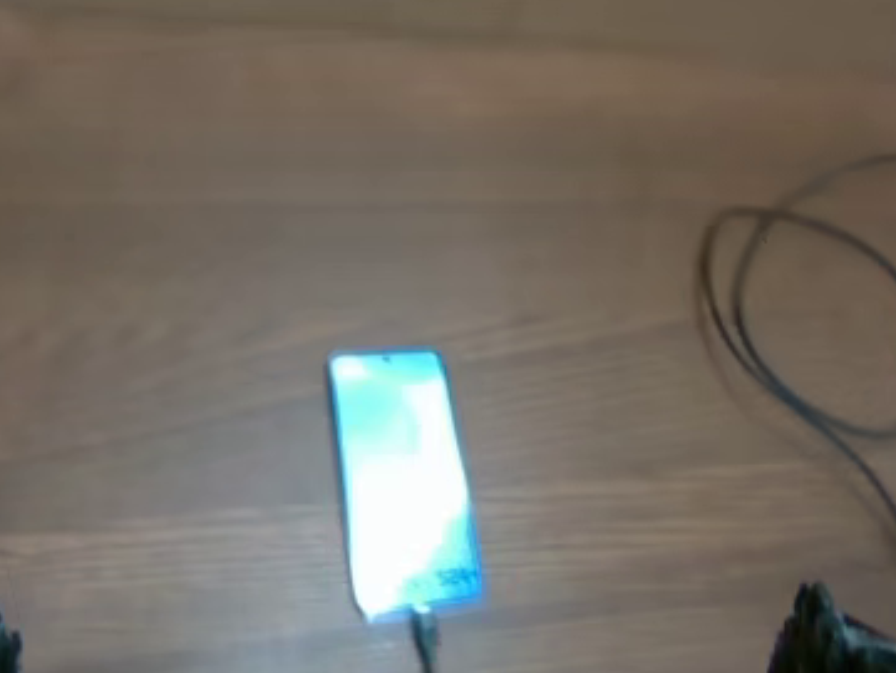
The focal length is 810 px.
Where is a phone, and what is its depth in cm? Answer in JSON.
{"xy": [415, 569], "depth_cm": 47.4}
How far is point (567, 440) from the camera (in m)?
0.538
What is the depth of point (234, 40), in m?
0.607
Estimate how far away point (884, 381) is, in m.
0.625
